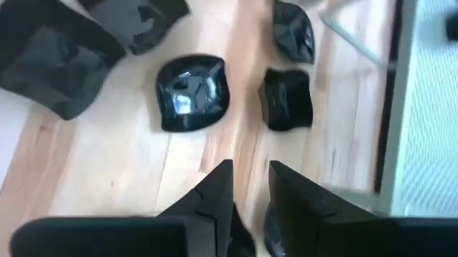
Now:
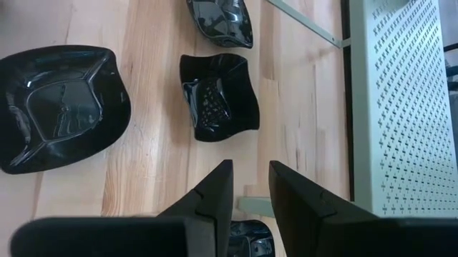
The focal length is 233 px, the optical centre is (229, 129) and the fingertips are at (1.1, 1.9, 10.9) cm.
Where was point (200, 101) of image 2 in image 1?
[271, 102]
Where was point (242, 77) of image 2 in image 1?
[304, 87]
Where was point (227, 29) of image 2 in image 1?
[298, 49]
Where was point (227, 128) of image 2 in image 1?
[286, 123]
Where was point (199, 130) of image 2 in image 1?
[269, 122]
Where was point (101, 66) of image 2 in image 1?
[217, 70]
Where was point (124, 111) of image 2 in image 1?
[225, 100]
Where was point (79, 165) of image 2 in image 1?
[191, 134]
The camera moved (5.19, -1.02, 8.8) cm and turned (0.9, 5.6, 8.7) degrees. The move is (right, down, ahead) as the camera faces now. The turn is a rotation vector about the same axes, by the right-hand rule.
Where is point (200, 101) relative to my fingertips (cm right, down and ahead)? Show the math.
Same point in image 1: (271, 102)
Lens distortion: small
With the camera's turn undone = (271, 102) rotated by (-0.9, -5.6, -8.7) degrees = (244, 102)
Shift in x = 244 − 200 = 44 px
Pixels from centre = 244 − 229 = 15 px
Depth = (focal length × move right − pixels from centre × move ahead) / shift = (233 × 5.19 − 15 × 8.8) / 44 = (1209.27 − 132) / 44 = 1077.27 / 44 = 24.5 cm
Right of the camera = (x − centre x) × depth / focal length = (200 − 229) × 24.5 / 233 = -3.0 cm
Down from the camera = (y − centre y) × depth / focal length = (101 − 129) × 24.5 / 233 = -2.9 cm
Offset = (right, down, depth) − fingertips = (-3.0, -2.9, 24.5) − (1.1, 1.9, 10.9) = (-4.1, -4.8, 13.6) cm
Between the fingers? no
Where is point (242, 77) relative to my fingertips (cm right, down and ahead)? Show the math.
Same point in image 1: (304, 87)
Lens distortion: small
With the camera's turn undone = (304, 87) rotated by (-0.9, -5.6, -8.7) degrees = (273, 83)
Shift in x = 273 − 242 = 31 px
Pixels from centre = 273 − 229 = 44 px
Depth = (focal length × move right − pixels from centre × move ahead) / shift = (233 × 5.19 − 44 × 8.8) / 31 = (1209.27 − 387.2) / 31 = 822.07 / 31 = 26.5 cm
Right of the camera = (x − centre x) × depth / focal length = (242 − 229) × 26.5 / 233 = 1.5 cm
Down from the camera = (y − centre y) × depth / focal length = (77 − 129) × 26.5 / 233 = -5.9 cm
Offset = (right, down, depth) − fingertips = (1.5, -5.9, 26.5) − (1.1, 1.9, 10.9) = (0.4, -7.8, 15.6) cm
Between the fingers? no
